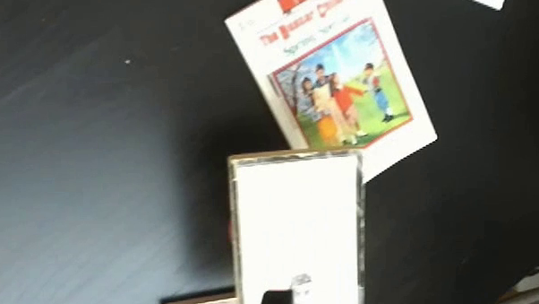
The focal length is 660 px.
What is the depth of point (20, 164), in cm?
50.7
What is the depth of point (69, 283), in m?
0.550
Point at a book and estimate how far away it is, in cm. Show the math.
Pixel: (315, 37)
Opposite edges: (271, 110), (398, 44)
Size in pixels = √((398 − 271)² + (110 − 44)²) = 143 px
Actual size ≈ 13.4 cm
Distance from the camera = focal length × actual size / size in pixels = 660 × 13.4 / 143 = 61.8 cm
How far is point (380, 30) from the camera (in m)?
0.597
